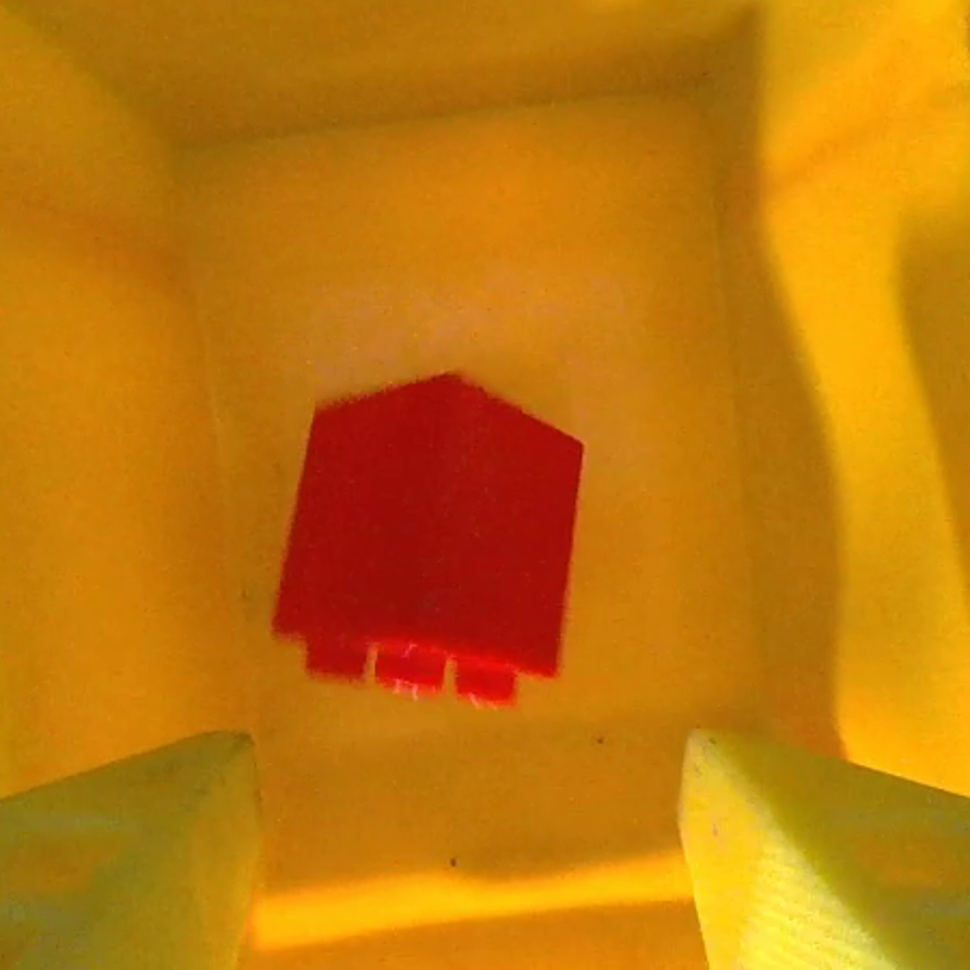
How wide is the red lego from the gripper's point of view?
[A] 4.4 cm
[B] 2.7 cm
A
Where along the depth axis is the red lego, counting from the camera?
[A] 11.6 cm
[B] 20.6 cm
A
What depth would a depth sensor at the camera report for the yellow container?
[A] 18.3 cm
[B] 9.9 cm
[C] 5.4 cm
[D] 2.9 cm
B
